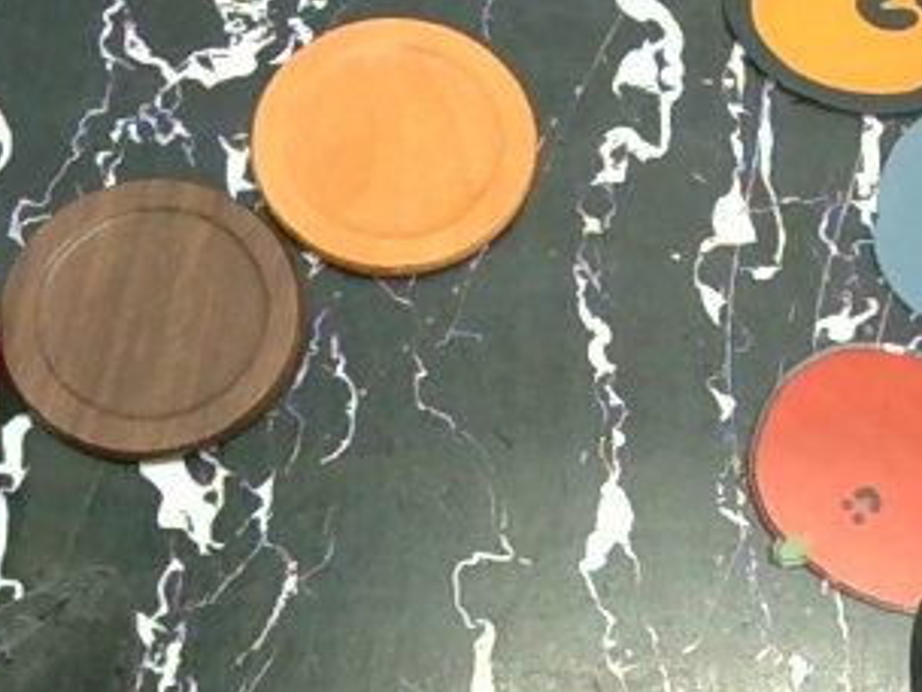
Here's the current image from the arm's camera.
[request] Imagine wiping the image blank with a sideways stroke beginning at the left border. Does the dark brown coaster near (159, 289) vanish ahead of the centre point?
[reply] yes
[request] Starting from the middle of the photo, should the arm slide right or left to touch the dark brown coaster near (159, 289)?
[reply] left
